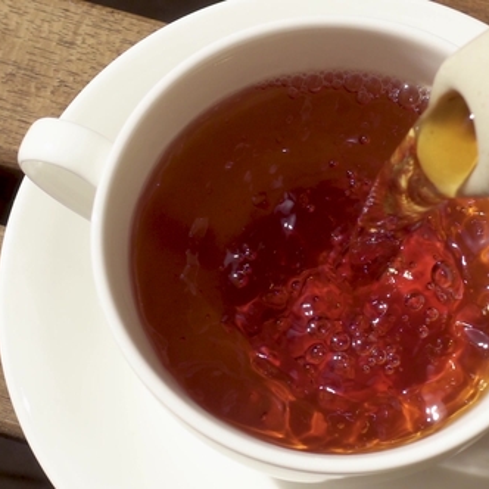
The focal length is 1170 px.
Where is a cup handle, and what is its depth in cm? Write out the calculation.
Position in the image: (65, 161)
Opposite edges: (34, 122), (92, 214)
Size in pixels = √((92 - 34)² + (214 - 122)²) = 109 px
Real size ≈ 2.2 cm
Distance from the camera = focal length · real size / size in pixels = 1170 · 2.2 / 109 = 23.6 cm
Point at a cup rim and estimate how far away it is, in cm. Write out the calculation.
Position in the image: (229, 432)
Opposite edges: (162, 78), (401, 467)
Size in pixels = √((401 - 162)² + (467 - 78)²) = 457 px
Real size ≈ 8.8 cm
Distance from the camera = focal length · real size / size in pixels = 1170 · 8.8 / 457 = 22.5 cm
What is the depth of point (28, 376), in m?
0.267
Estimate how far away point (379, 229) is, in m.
0.285
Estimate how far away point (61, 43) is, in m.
0.315
